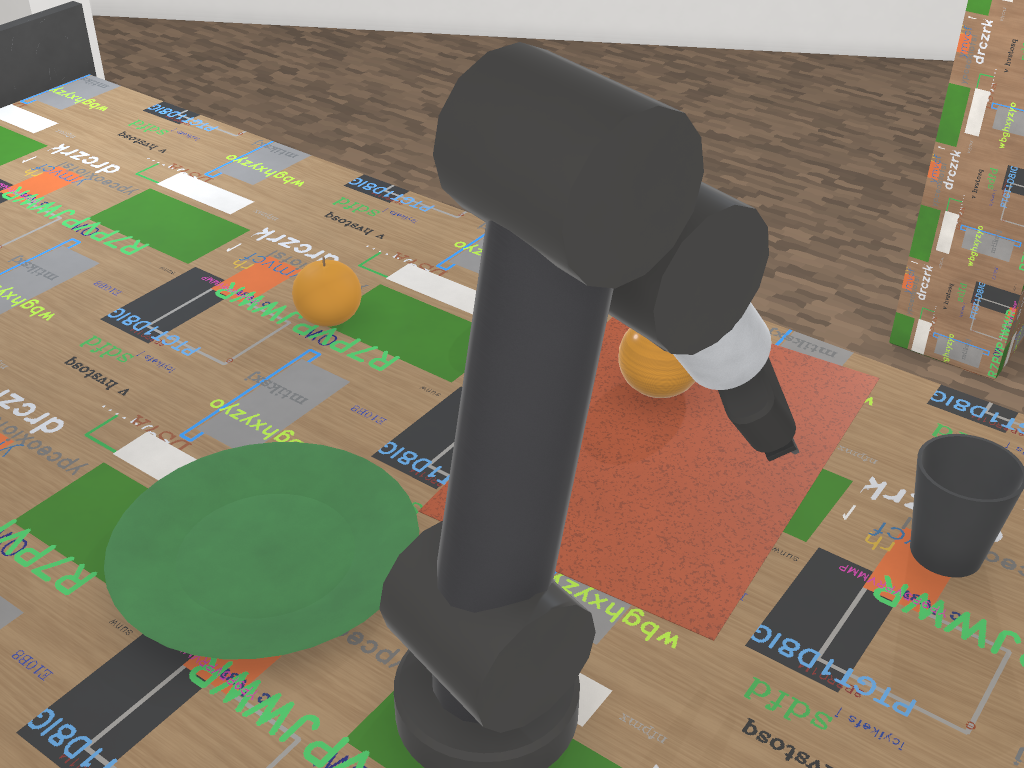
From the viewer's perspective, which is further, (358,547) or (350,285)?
(350,285)

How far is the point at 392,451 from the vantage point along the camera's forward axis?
1109 millimetres

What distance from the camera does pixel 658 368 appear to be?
3.700 feet

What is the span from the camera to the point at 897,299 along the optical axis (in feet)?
8.51

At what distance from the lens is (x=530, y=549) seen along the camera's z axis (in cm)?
74.6

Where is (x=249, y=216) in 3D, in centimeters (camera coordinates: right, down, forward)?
(-31.3, -20.0, 145.9)

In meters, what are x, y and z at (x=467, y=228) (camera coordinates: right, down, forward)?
(-0.052, -0.183, 1.439)

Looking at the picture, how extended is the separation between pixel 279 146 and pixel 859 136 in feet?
6.78

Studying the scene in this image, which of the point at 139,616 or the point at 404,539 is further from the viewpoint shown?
the point at 404,539

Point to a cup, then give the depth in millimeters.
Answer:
(952, 518), 942 millimeters

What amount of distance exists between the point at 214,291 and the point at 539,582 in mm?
689

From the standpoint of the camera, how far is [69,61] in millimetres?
1766

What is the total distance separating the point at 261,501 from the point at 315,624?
161 millimetres

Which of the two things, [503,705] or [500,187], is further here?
[503,705]

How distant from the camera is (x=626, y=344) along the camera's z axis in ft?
3.77

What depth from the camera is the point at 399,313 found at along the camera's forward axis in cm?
129.2

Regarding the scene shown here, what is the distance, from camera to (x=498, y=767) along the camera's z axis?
2.653ft

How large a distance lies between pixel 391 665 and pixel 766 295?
185.1 cm
